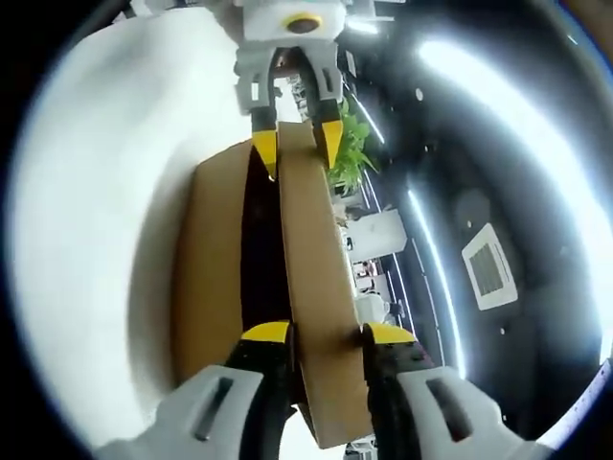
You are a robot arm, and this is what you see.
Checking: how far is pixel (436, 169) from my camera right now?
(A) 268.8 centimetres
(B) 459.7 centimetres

(A)

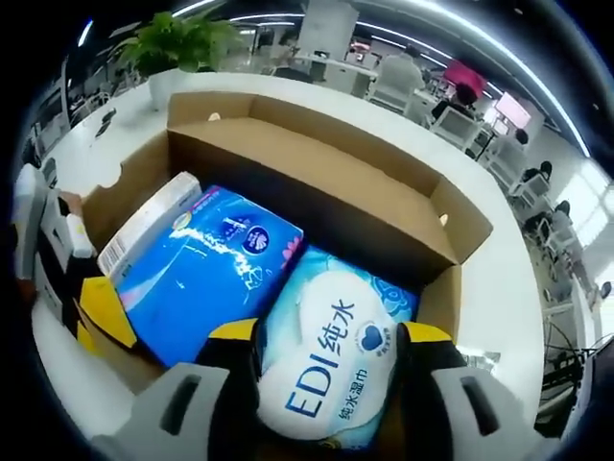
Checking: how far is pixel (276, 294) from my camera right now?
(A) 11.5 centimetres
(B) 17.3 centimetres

(A)

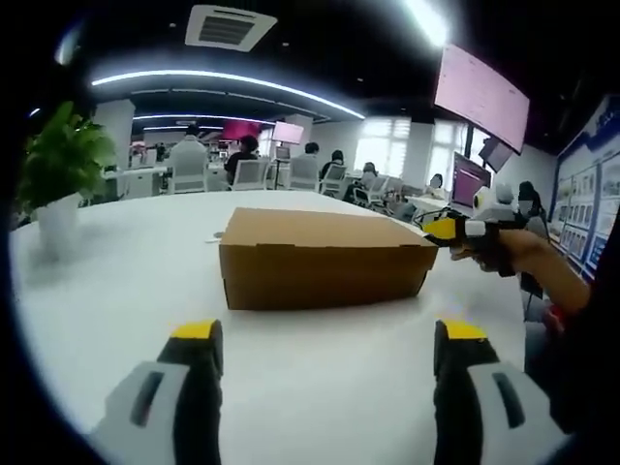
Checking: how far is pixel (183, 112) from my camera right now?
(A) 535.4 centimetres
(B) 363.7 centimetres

(B)

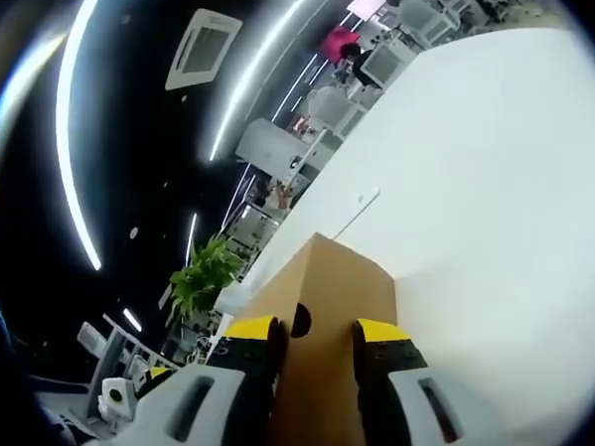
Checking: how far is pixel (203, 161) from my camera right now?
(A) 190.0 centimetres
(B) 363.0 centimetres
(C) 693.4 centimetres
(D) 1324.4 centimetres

(B)

